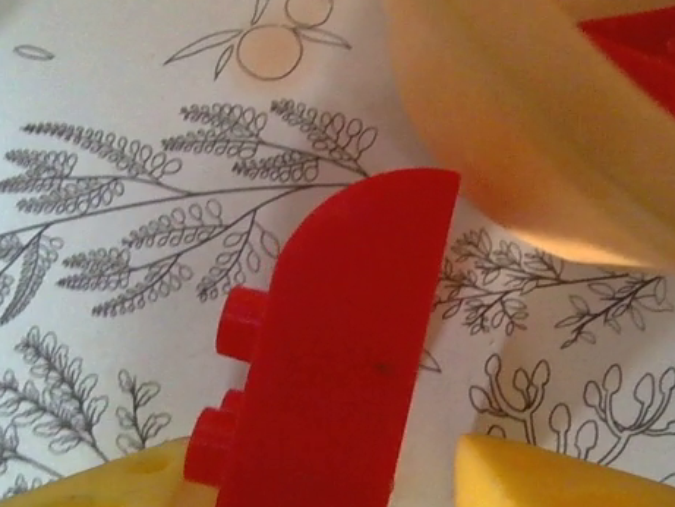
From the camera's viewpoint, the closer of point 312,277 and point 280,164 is point 312,277.
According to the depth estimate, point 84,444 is 9.5 cm from the camera.
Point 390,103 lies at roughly 10.1 cm from the camera.
